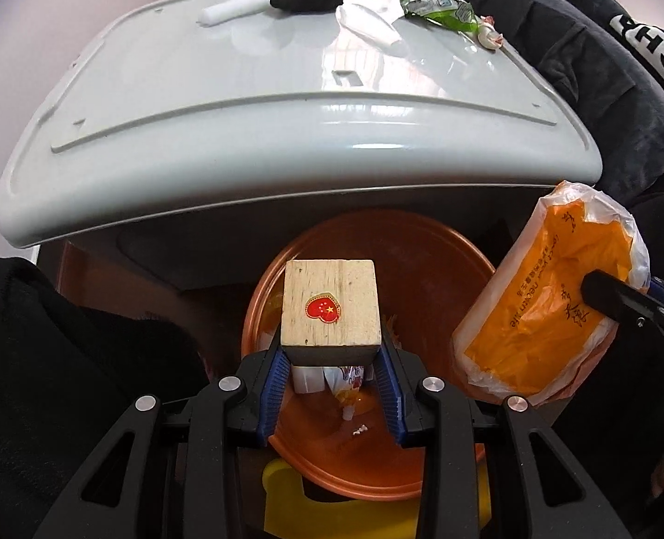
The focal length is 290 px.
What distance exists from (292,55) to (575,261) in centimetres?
24.5

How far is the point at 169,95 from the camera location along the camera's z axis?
156 mm

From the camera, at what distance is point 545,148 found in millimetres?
189

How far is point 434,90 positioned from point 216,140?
0.17 meters

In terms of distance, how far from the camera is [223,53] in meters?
0.18

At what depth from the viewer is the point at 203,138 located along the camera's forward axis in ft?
0.47

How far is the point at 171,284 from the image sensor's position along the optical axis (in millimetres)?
397

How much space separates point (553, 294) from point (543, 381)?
44 millimetres

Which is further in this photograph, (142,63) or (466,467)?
(142,63)

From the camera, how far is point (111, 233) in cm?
19.2

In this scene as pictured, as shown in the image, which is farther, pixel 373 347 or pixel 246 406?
pixel 373 347

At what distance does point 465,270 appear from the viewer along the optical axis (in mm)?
247

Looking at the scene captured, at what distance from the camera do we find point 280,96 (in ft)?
0.54

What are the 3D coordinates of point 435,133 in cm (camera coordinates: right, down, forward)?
(6.8, -9.0, 16.5)

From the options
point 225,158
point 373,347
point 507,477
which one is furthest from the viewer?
point 225,158

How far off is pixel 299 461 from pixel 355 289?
143 mm

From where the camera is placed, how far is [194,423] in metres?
0.06

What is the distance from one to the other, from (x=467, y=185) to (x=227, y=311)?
0.42m

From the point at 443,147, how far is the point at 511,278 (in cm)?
9.6

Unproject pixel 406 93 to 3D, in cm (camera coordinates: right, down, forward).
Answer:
(5.6, -13.2, 18.0)

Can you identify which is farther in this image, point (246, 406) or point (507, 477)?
point (246, 406)

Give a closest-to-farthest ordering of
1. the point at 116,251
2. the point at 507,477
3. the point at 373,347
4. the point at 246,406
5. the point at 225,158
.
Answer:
the point at 507,477
the point at 246,406
the point at 373,347
the point at 225,158
the point at 116,251

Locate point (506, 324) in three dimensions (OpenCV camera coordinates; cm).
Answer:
(8.0, 2.6, 11.2)
